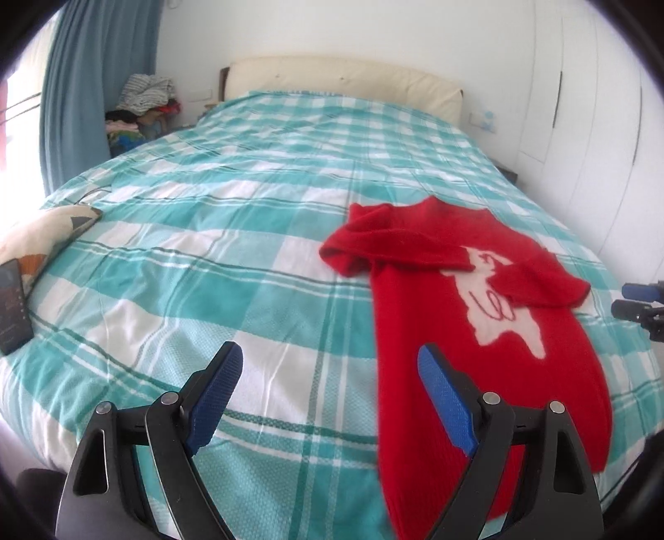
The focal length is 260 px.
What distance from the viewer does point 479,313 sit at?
26.0 cm

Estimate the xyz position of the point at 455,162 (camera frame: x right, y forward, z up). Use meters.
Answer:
(0.550, 0.942, 0.495)

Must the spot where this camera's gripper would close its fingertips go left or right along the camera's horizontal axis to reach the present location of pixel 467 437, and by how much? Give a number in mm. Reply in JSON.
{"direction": "right", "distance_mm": 42}

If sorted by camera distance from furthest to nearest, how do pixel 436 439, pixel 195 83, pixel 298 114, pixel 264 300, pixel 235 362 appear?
1. pixel 195 83
2. pixel 298 114
3. pixel 264 300
4. pixel 436 439
5. pixel 235 362

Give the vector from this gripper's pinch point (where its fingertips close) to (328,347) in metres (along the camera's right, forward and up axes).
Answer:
(0.000, 0.096, -0.029)

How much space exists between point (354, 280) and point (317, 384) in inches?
5.60

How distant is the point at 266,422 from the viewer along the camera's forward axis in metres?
0.16

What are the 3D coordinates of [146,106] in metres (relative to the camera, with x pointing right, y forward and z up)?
(-1.398, 1.262, 1.298)

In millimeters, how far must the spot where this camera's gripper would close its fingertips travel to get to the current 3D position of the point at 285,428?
86

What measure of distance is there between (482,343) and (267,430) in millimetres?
217

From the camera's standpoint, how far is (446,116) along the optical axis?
1.32 meters

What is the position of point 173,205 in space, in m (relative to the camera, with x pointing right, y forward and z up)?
(-0.292, 0.407, 0.132)

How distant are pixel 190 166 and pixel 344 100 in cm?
106.0

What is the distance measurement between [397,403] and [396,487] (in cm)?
6.7

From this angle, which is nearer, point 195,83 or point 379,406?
point 379,406

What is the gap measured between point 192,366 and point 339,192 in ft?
1.29

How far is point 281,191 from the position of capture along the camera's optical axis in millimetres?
452

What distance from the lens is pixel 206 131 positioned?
42.69 inches

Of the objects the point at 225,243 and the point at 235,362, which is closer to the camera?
the point at 235,362

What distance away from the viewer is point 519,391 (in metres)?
0.18

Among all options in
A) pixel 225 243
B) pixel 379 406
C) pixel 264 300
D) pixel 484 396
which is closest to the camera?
pixel 484 396

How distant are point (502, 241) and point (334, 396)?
1.333ft

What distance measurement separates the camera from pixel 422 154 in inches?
37.99

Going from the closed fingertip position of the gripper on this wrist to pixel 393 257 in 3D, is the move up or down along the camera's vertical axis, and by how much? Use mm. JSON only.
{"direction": "up", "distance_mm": 58}

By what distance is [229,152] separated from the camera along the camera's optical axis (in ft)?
2.32

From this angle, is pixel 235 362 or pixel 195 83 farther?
pixel 195 83

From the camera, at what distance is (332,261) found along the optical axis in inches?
12.41
